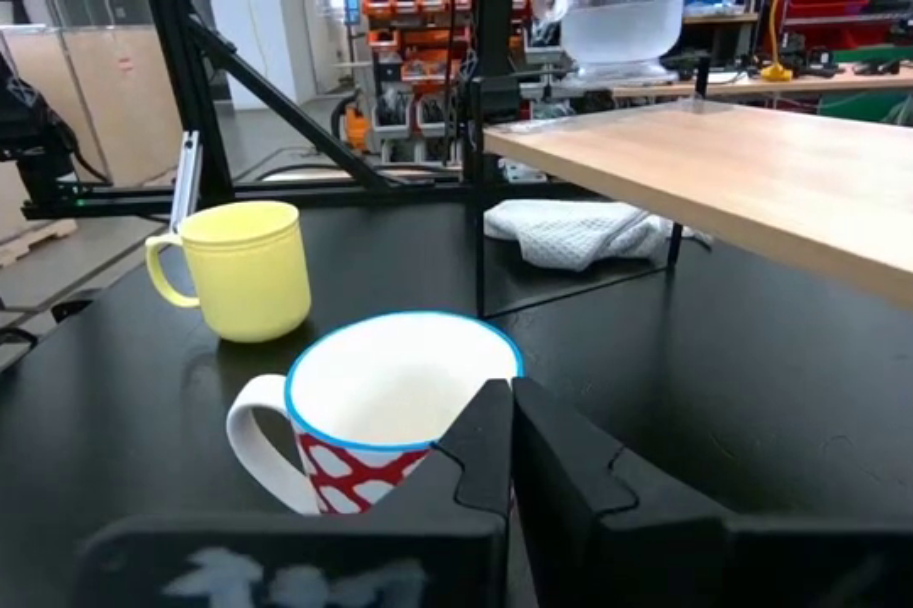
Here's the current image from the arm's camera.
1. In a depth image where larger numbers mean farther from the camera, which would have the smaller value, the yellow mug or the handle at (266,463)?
the handle
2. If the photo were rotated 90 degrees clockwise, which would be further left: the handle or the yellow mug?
the handle
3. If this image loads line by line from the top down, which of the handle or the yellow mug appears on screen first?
the yellow mug
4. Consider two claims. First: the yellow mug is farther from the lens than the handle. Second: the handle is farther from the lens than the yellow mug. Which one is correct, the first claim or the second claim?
the first claim
